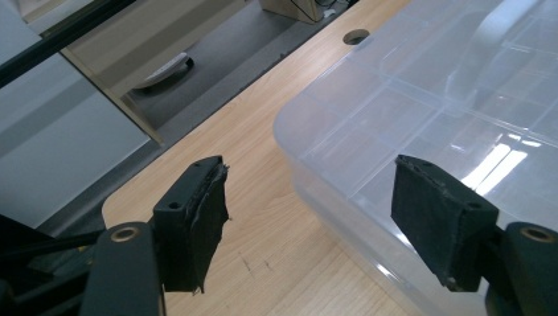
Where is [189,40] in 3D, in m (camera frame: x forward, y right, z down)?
(1.394, -0.434, -0.573)

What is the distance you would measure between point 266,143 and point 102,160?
4.148ft

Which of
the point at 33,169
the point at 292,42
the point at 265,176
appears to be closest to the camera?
the point at 265,176

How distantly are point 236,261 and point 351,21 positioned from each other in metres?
0.503

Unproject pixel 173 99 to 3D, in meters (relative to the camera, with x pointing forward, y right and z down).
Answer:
(1.784, -0.654, -0.362)

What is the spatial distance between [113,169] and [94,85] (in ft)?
1.439

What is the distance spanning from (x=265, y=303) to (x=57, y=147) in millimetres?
1343

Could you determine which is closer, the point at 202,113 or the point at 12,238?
the point at 12,238

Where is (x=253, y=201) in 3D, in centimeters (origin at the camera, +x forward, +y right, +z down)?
(39.8, -3.6, 6.0)

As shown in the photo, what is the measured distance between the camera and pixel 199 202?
0.076 m

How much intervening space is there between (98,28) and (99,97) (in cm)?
28.0

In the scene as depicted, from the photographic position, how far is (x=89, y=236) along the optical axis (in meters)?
1.227

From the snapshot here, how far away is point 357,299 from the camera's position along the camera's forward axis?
287 millimetres

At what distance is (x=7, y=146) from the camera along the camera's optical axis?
1.132 meters

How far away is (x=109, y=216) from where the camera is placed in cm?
47.4

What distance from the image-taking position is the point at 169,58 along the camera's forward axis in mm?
1378

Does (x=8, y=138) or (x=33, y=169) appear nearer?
(x=8, y=138)

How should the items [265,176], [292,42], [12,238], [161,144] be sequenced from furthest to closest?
[292,42], [161,144], [12,238], [265,176]

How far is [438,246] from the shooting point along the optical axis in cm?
7.7

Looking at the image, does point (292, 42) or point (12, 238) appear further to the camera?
point (292, 42)

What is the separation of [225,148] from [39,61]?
0.743 m

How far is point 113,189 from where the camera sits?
57.23 inches

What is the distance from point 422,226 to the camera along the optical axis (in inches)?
3.35
